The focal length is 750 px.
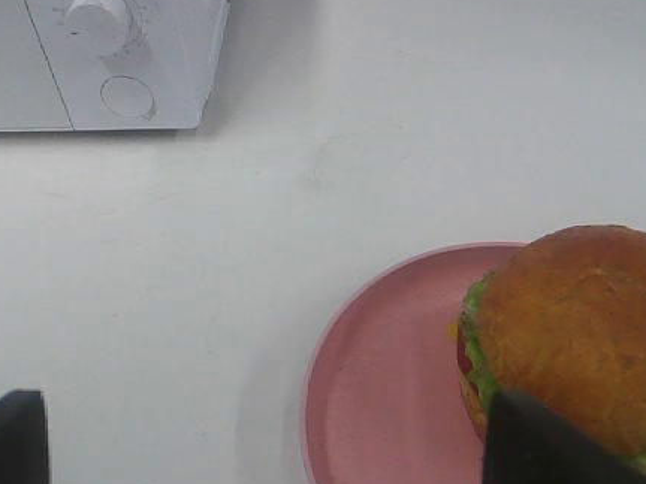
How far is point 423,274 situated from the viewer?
1.352 ft

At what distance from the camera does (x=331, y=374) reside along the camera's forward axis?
1.254 feet

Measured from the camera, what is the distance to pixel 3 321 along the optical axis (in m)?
0.437

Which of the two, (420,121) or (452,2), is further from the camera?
(452,2)

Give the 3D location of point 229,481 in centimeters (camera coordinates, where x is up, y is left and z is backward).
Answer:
(-11.9, 4.6, -36.7)

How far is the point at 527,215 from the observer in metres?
0.476

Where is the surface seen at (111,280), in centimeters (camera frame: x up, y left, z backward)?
(-2.4, 13.1, -45.5)

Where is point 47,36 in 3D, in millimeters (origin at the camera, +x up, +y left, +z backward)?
(131, 175, -466)

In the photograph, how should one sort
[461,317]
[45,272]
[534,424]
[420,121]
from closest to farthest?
[534,424]
[461,317]
[45,272]
[420,121]

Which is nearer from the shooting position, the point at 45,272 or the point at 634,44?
the point at 45,272

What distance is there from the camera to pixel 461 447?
1.197ft

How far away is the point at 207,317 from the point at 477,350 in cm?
16.8

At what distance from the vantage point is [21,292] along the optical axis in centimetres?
45.2

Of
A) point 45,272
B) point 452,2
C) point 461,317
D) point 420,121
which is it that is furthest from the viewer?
point 452,2

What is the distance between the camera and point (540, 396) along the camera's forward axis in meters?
0.307

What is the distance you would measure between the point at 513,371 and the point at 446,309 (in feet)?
0.328

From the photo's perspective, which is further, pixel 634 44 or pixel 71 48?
pixel 634 44

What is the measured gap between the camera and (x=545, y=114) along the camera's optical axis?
540mm

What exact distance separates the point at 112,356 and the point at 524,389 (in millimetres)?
228

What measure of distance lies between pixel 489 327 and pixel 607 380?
2.02 inches

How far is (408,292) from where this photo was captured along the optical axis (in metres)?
0.410

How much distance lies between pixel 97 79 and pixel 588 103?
341mm

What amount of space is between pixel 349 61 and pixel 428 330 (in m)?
0.268
